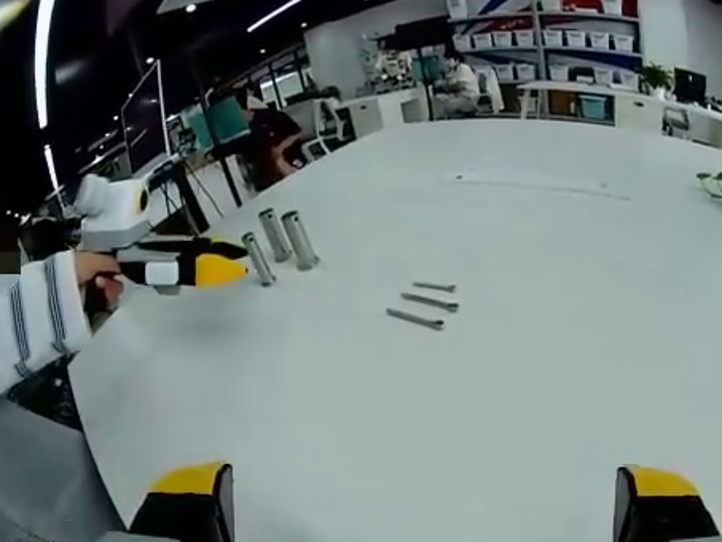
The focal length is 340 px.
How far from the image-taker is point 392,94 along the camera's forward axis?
10.977ft

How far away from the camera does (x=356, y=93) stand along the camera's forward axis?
516.4 cm

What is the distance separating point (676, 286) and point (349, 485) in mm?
299

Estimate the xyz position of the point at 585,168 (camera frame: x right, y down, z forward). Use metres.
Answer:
(0.354, -0.183, 0.445)

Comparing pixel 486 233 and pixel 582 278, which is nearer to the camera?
pixel 582 278

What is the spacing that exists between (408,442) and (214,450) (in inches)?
5.53

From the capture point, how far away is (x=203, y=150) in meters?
1.771

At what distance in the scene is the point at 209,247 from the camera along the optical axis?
0.320 meters

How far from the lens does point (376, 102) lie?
10.354 ft

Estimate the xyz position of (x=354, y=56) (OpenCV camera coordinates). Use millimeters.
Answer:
(-234, -3684, 4942)

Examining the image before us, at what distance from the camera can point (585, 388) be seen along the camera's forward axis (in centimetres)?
15.8

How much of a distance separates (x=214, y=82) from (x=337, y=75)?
4.110m

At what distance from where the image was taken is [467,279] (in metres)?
0.278

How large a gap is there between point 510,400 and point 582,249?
0.612ft

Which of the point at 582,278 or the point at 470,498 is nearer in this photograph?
the point at 470,498

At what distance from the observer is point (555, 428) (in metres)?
0.146

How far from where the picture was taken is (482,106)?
3.773 meters

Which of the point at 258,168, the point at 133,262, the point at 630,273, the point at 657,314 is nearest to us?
the point at 657,314

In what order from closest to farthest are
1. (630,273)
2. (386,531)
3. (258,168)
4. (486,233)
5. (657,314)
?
(386,531) → (657,314) → (630,273) → (486,233) → (258,168)

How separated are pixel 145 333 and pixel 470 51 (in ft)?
18.222

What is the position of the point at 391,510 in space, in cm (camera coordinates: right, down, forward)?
(1.2, 11.9, 13.7)

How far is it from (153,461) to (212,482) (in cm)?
21.4

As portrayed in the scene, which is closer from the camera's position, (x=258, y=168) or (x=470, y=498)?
(x=470, y=498)
